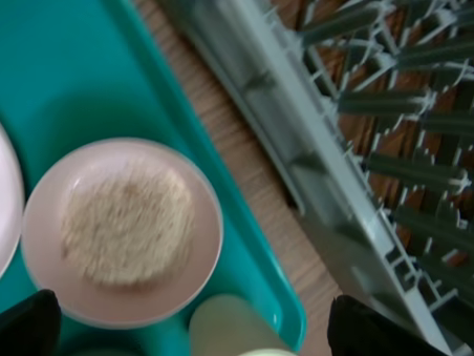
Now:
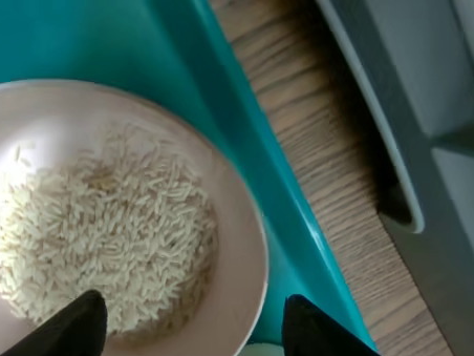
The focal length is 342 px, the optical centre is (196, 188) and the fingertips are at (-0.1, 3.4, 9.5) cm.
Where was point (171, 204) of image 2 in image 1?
[170, 202]
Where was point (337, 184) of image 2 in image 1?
[261, 191]
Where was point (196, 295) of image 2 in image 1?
[185, 255]
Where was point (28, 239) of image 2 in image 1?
[89, 225]
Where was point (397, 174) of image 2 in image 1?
[285, 182]
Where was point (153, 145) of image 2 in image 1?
[160, 168]
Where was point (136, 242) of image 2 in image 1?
[151, 224]
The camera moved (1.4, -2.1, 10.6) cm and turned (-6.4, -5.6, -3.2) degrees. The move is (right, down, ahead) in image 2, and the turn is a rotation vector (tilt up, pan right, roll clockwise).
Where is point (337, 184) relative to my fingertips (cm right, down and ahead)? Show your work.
Same point in image 1: (261, 191)
Lens distortion: small
Corrected for the turn = (261, 191) rotated by (6.4, 5.6, 3.2) degrees = (298, 157)
Disparity in x = 298 − 337 = -39 px
Pixels from centre = 298 − 196 = 102 px
Depth = (focal length × move right − pixels from centre × move ahead) / disparity = (342 × 1.4 − 102 × 10.6) / (-39) = (478.8 − 1081.2) / (-39) = -602.4 / (-39) = 15.4 cm
Right of the camera = (x − centre x) × depth / focal length = (337 − 196) × 15.4 / 342 = 6.3 cm
Down from the camera = (y − centre y) × depth / focal length = (184 − 188) × 15.4 / 342 = -0.2 cm
From the fingertips = (right, down, depth) − fingertips = (6.3, -0.2, 15.4) − (-0.1, 3.4, 9.5) = (6.4, -3.6, 5.9) cm
If I closed now, would that point be between the fingertips? no
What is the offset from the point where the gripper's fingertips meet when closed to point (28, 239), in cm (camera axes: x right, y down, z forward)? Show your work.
Same point in image 1: (89, 225)
Lens distortion: small
Corrected for the turn = (89, 225) rotated by (6.4, 5.6, 3.2) degrees = (124, 181)
Disparity in x = 124 − 28 = 96 px
Pixels from centre = 124 − 196 = -72 px
Depth = (focal length × move right − pixels from centre × move ahead) / disparity = (342 × 1.4 − (-72) × 10.6) / 96 = (478.8 − (-763.2)) / 96 = 1242 / 96 = 12.9 cm
Right of the camera = (x − centre x) × depth / focal length = (28 − 196) × 12.9 / 342 = -6.3 cm
Down from the camera = (y − centre y) × depth / focal length = (239 − 188) × 12.9 / 342 = 1.9 cm
From the fingertips = (right, down, depth) − fingertips = (-6.3, 1.9, 12.9) − (-0.1, 3.4, 9.5) = (-6.2, -1.5, 3.4) cm
If I closed now, would that point be between the fingertips? no
